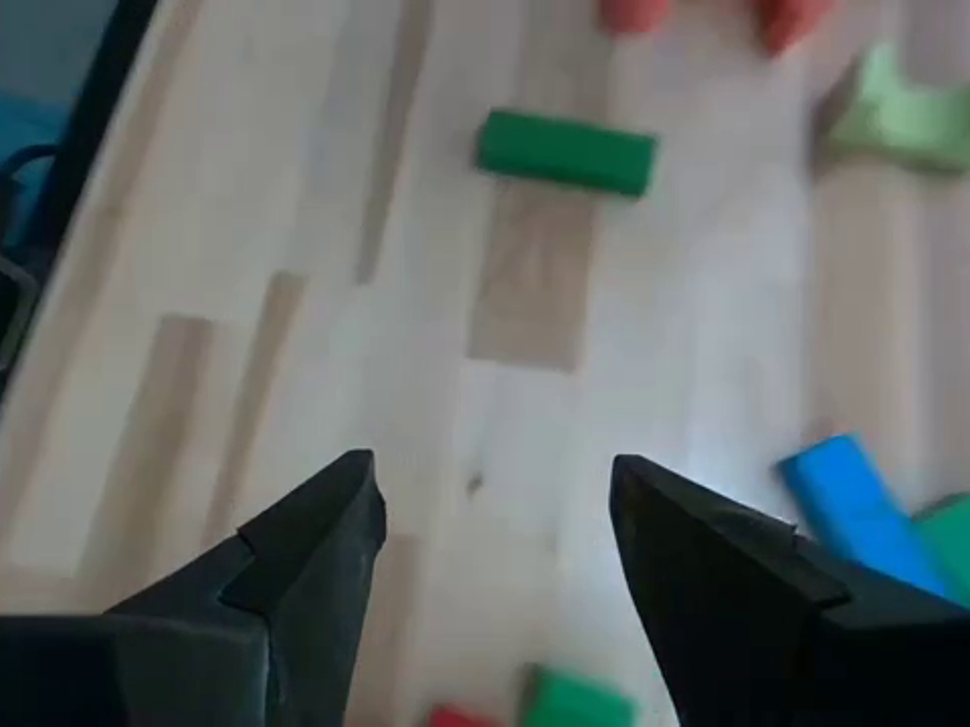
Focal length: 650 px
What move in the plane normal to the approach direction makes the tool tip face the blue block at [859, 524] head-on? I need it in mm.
Depth aside, aligning with the blue block at [859, 524] needs a move of 136mm to the right and 74mm down.

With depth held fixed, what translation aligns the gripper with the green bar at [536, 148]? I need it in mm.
The sideways and vertical offset from the gripper's axis to the green bar at [536, 148] is 32mm to the right and 46mm up.

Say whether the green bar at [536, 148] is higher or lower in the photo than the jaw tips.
The green bar at [536, 148] is higher in the photo.

